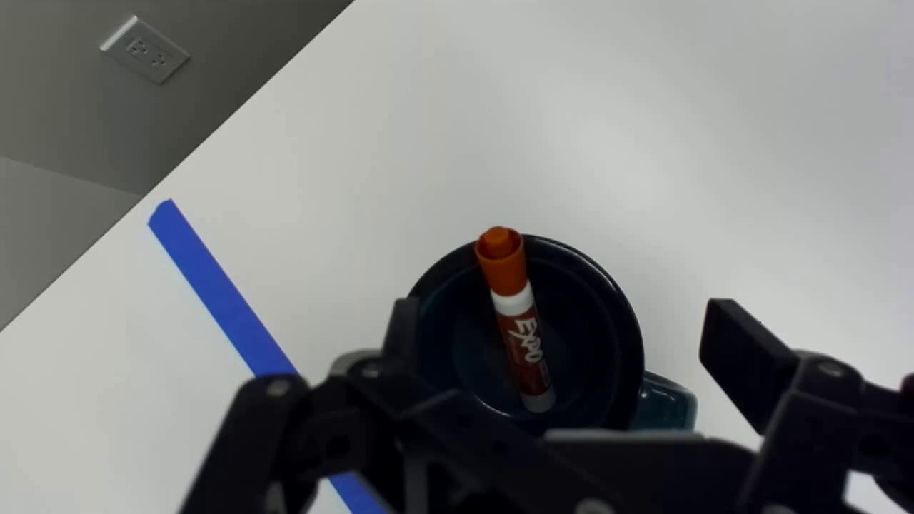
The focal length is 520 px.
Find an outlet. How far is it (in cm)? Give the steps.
Pixel: (141, 48)
Edge pixels: (116, 31), (173, 71)
Apparent size = sqrt((173 - 116)^2 + (71 - 31)^2) = 70 px
Real size ≈ 10.2 cm
Distance from the camera = focal length * real size / apparent size = 520 * 10.2 / 70 = 75.8 cm
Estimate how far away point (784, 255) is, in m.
0.277
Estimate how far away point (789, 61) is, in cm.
28.7
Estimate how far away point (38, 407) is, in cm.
34.5
